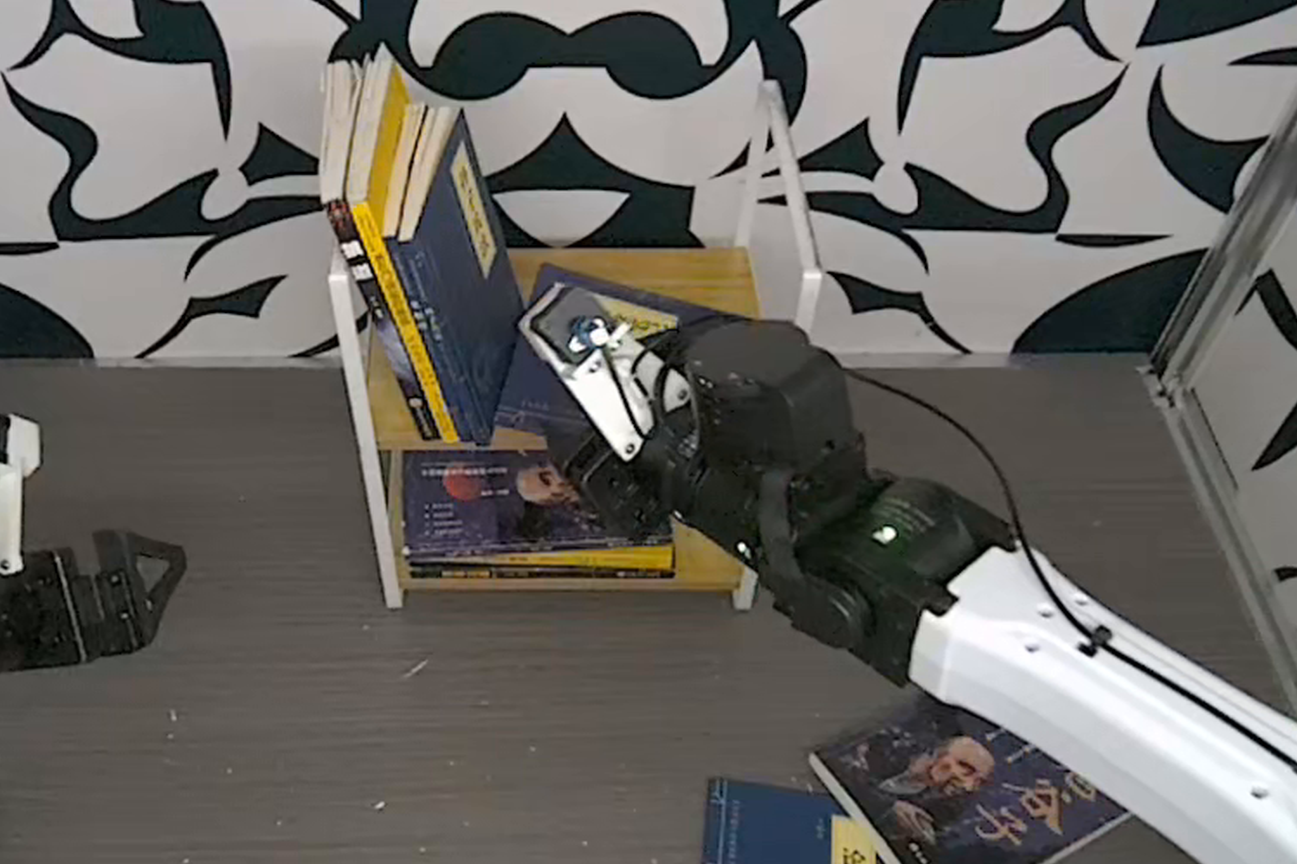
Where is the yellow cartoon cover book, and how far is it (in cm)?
(395, 281), 79.3 cm
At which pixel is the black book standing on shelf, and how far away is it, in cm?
(352, 246), 77.2 cm
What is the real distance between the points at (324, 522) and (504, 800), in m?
0.24
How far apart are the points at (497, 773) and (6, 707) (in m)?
0.38
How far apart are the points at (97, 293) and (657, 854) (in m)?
0.72
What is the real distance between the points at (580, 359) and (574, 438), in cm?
6.2
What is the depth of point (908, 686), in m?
0.58
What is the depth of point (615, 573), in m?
1.03
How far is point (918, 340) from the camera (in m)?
1.28
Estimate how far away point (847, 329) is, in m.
1.26
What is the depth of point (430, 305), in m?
0.81
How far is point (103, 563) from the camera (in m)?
0.72
